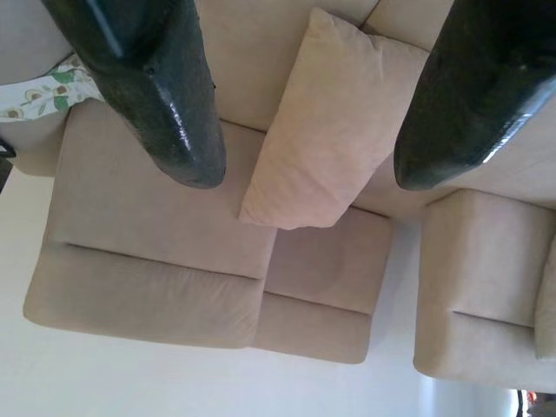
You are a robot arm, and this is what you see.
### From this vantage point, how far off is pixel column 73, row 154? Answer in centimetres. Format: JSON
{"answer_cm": 85.6}

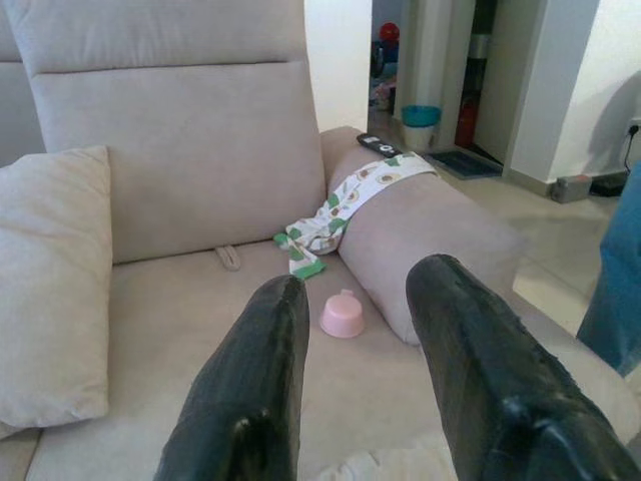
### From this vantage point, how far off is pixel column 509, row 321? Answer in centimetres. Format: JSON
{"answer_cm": 6.9}

